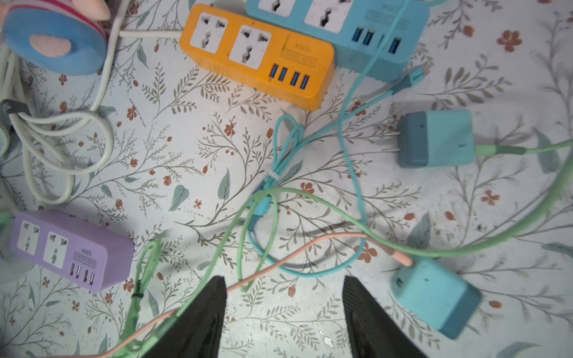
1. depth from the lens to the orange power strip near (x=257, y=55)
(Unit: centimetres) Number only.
19.0
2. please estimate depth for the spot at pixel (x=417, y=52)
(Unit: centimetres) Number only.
18.6
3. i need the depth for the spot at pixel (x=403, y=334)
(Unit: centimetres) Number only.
6.3
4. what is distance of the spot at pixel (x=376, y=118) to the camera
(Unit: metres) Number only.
0.192
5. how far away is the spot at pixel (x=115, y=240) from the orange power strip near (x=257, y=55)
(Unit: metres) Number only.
0.255
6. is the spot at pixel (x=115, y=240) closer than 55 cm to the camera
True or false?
True.
